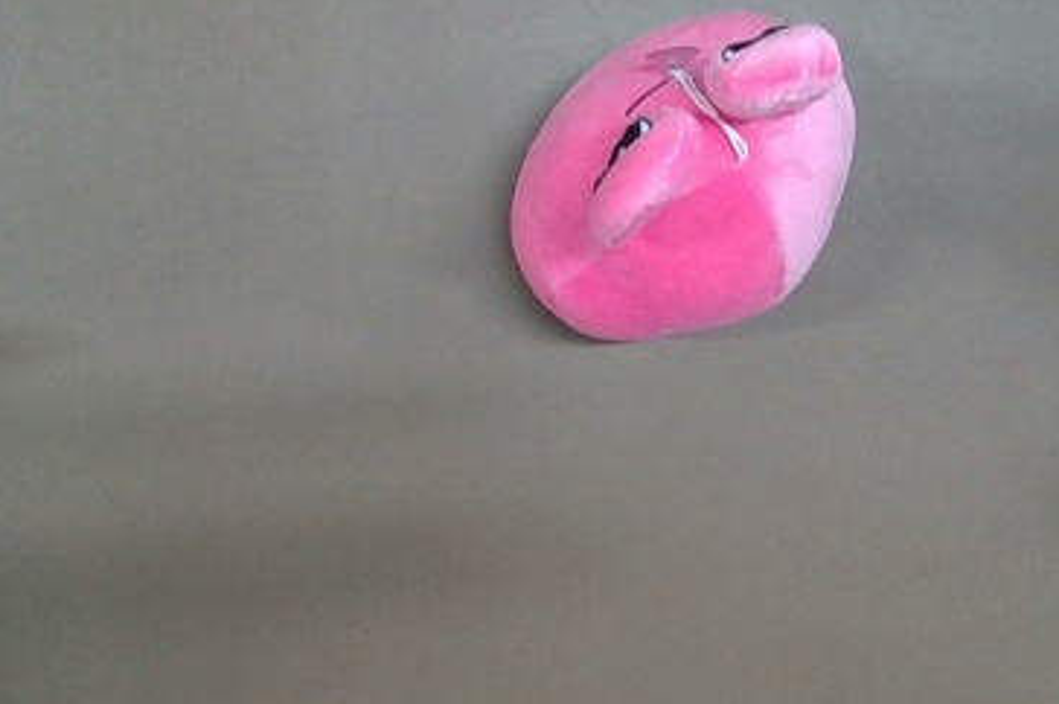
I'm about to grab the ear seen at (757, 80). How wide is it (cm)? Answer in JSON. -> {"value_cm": 3.1}
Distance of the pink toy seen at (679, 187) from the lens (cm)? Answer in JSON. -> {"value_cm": 50.2}
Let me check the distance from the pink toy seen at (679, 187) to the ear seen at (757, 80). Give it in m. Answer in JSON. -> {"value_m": 0.061}
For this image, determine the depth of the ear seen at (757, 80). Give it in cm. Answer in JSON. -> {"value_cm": 46.6}
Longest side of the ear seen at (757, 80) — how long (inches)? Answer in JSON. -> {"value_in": 2.3}
